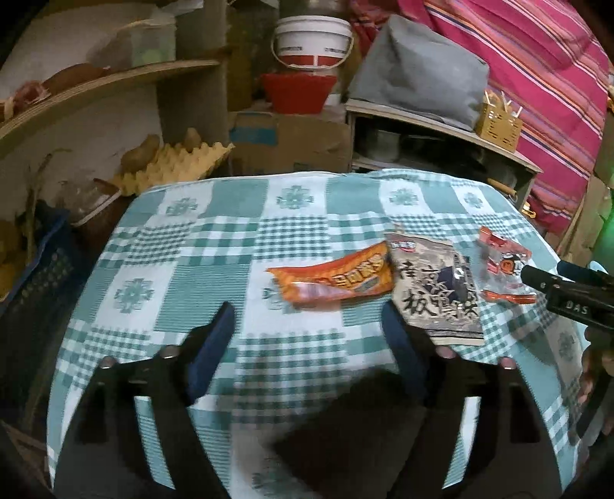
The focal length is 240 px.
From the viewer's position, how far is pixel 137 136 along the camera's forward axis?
533mm

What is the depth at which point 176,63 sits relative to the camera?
1.079 ft

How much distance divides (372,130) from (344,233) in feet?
2.102

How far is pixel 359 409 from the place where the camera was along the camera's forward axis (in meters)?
0.128

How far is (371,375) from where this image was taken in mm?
147

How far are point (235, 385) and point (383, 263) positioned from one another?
166 mm

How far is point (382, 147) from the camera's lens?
766mm

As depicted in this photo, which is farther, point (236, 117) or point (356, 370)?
point (236, 117)

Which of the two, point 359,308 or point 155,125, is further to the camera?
point 155,125

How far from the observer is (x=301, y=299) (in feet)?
0.569

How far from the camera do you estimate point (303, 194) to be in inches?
12.38

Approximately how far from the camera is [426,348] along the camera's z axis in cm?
7.2

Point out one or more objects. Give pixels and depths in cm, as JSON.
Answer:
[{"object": "table", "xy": [184, 246], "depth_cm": 23.8}, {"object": "grey-and-black snack bag", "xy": [438, 292], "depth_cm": 18.2}, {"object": "yellow egg tray", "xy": [173, 165], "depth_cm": 51.7}, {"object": "cardboard box", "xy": [292, 142], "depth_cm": 61.5}, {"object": "orange wrapper", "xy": [334, 278], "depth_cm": 21.6}]

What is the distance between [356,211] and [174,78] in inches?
27.17

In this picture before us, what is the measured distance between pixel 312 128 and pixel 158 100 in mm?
529

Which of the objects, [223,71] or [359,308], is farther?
[223,71]

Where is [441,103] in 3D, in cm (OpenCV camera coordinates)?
(45.5, -47.6, 60.0)

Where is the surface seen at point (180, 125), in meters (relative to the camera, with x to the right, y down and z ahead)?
(-0.400, -0.379, 0.605)
